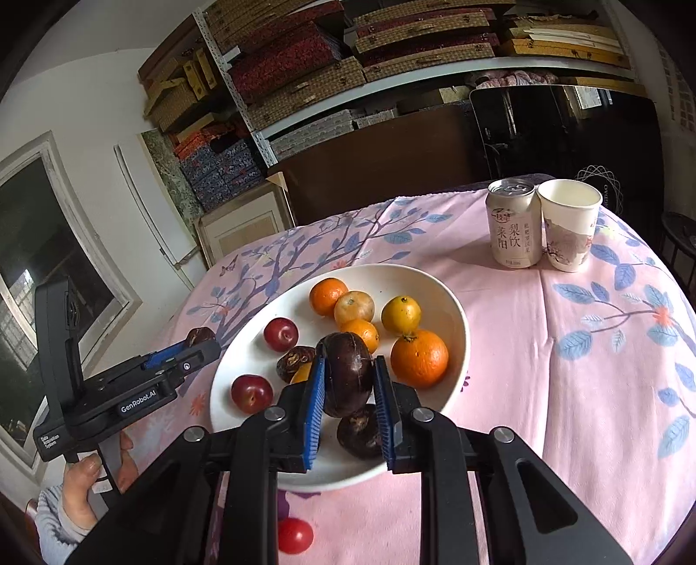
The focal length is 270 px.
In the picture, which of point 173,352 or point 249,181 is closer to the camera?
point 173,352

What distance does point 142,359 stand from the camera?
0.187 metres

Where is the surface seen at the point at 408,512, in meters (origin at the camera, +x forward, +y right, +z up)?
(0.134, 0.039, -0.145)

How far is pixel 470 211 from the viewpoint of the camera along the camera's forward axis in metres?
0.385

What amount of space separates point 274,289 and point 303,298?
0.123m

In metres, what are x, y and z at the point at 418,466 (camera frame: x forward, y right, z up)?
(0.067, 0.020, -0.051)

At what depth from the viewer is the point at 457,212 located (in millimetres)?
402

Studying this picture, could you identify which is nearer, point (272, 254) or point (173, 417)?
point (173, 417)

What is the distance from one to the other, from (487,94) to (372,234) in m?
0.772

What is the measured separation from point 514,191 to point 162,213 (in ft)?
5.259

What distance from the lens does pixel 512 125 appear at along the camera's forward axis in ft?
2.216

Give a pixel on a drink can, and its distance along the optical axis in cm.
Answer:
(515, 228), 23.3 cm

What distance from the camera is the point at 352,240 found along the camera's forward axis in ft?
1.469

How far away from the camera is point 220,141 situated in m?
1.229

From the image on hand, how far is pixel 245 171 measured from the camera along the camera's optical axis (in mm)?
1233

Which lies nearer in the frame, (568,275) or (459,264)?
(568,275)

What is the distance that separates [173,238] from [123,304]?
478 millimetres

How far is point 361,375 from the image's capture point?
113 millimetres

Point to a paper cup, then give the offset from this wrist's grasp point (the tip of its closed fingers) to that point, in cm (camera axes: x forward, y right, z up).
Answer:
[569, 226], offset (5.8, 20.9, 10.4)
